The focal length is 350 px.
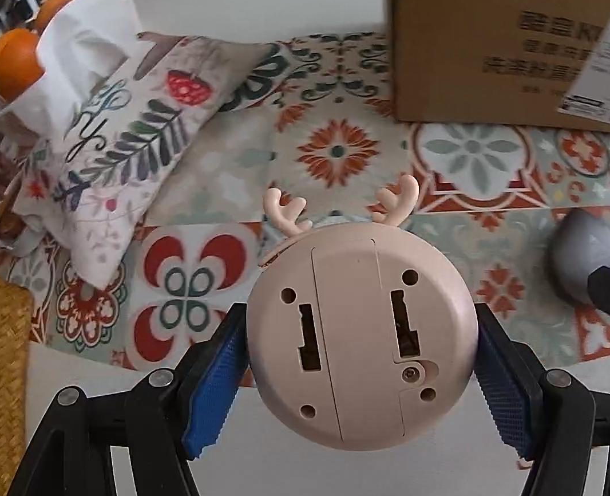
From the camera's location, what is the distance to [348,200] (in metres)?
0.216

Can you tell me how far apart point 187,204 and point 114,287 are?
0.267 feet

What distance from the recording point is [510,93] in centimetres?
18.0

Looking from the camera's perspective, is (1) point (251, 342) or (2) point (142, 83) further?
(2) point (142, 83)

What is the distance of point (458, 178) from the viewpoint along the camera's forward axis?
206mm

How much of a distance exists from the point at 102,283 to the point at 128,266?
3.7cm

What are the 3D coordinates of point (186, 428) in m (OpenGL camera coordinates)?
(-0.028, -0.040, -0.069)

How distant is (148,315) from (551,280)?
252 millimetres

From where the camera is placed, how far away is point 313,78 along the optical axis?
265 mm

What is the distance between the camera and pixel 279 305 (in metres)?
0.097

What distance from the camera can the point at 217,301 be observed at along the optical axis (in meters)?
0.208

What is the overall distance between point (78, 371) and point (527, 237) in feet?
1.049

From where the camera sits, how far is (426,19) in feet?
0.477

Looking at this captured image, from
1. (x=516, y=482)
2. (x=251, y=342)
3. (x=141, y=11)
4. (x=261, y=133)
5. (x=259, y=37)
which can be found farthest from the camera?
(x=141, y=11)

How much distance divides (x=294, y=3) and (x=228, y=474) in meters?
0.430

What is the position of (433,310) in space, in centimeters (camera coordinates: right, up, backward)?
(3.4, -1.7, -8.9)

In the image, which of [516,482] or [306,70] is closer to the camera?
[516,482]

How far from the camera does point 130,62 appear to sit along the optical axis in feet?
0.691

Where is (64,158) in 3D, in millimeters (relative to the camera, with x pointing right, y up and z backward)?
(-164, 54, -191)

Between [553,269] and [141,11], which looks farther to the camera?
[141,11]

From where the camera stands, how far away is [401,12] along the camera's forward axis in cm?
14.5

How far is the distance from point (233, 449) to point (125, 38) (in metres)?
0.276

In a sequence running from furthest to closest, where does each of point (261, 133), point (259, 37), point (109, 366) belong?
point (259, 37), point (261, 133), point (109, 366)
